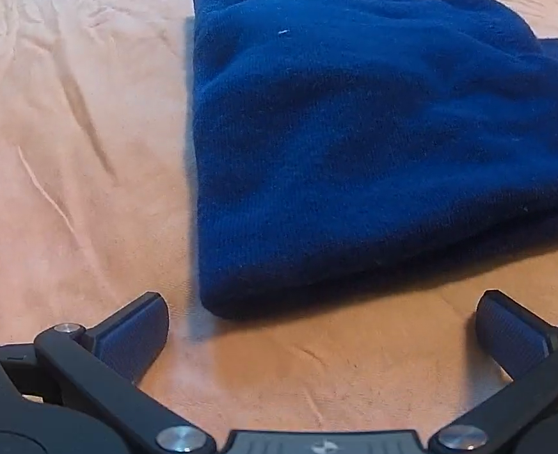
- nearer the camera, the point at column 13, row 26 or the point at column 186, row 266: point at column 186, row 266
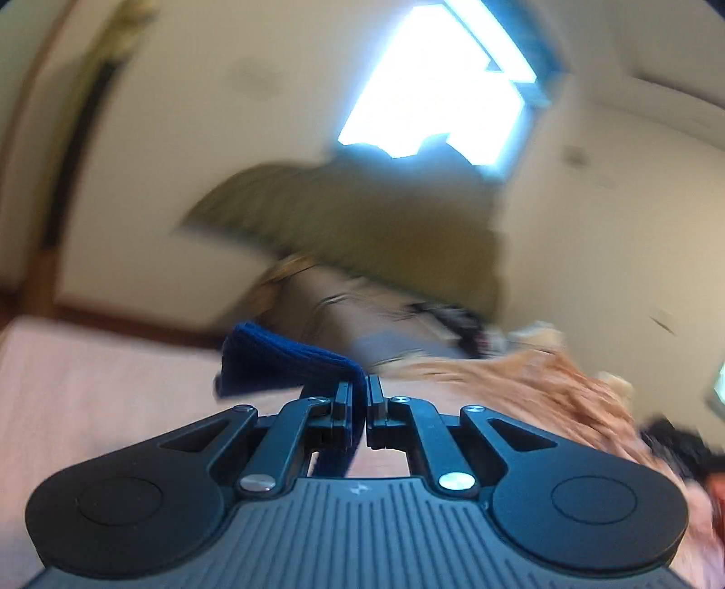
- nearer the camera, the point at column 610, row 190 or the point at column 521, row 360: point at column 521, row 360
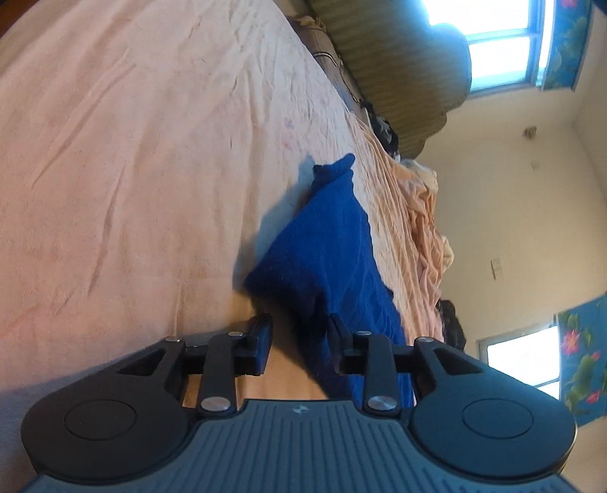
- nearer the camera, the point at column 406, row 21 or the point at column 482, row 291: point at column 406, row 21
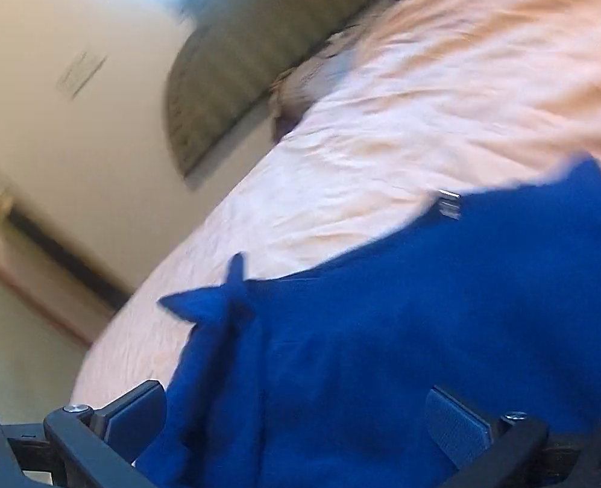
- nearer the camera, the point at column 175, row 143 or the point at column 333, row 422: point at column 333, row 422
